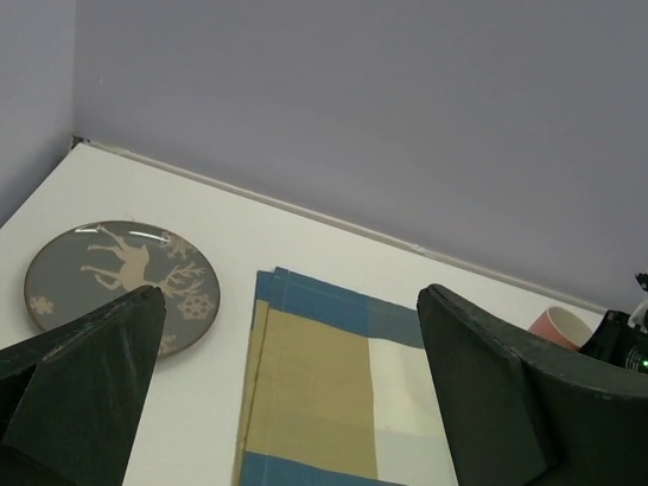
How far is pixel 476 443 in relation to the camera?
10.5cm

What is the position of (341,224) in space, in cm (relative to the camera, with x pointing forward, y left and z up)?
(82.0, -2.9, 3.2)

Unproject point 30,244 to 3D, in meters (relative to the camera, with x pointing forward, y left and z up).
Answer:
(0.543, 0.354, -0.002)

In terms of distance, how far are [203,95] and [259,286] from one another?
12.13 inches

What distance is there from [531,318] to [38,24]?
85.7cm

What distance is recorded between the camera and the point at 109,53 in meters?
0.666

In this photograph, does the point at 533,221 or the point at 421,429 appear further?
the point at 533,221

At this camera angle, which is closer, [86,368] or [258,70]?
[86,368]

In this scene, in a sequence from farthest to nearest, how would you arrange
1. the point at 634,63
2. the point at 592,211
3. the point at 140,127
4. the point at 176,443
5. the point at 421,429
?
1. the point at 592,211
2. the point at 140,127
3. the point at 634,63
4. the point at 421,429
5. the point at 176,443

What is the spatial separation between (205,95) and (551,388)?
2.333 feet

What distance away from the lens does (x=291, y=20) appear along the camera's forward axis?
2.062ft

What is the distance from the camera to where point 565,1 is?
1.968ft

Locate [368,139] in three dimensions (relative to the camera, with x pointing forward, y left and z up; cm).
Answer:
(73.9, -7.0, 16.4)

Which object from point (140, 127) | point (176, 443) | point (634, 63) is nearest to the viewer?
point (176, 443)

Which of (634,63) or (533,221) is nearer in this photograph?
(634,63)

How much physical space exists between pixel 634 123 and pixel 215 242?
2.126 ft

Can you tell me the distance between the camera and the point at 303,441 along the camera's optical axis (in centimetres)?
49.3

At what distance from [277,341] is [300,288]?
0.346 feet

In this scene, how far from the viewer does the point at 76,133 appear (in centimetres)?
75.0

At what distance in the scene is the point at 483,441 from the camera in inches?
3.96

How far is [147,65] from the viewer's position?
676 mm

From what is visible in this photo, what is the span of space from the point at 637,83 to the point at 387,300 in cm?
47.0

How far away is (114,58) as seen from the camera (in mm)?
670
